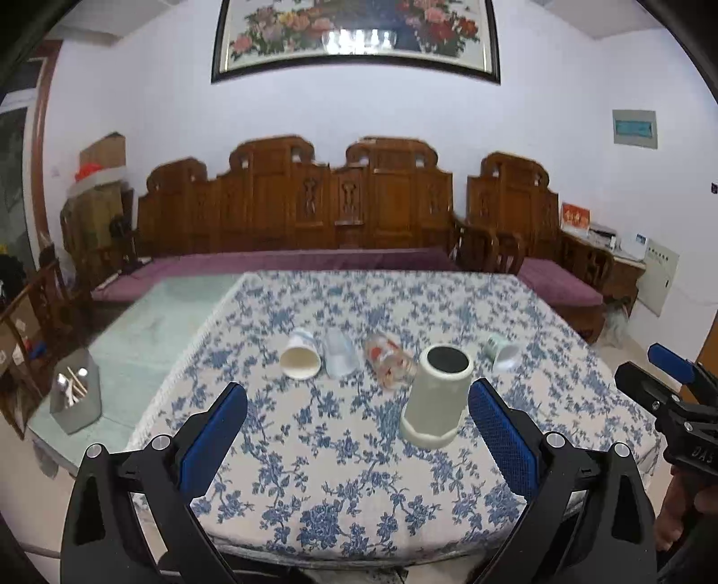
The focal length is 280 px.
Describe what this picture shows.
A gripper with blue pads faces several cups and containers on a patterned table, with carved wooden seating and a framed floral picture behind.
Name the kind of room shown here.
A living room
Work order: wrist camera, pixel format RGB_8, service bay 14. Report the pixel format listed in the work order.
The pixel format listed is RGB_8.
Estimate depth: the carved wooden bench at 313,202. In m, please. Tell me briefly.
Approximately 1.46 m.
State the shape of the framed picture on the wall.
The framed picture is rectangular.
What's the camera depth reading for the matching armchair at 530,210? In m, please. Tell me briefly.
1.45 m.
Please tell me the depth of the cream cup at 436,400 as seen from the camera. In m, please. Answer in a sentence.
It's roughly 0.31 m from the lens.
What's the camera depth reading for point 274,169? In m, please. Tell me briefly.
1.41 m or so.
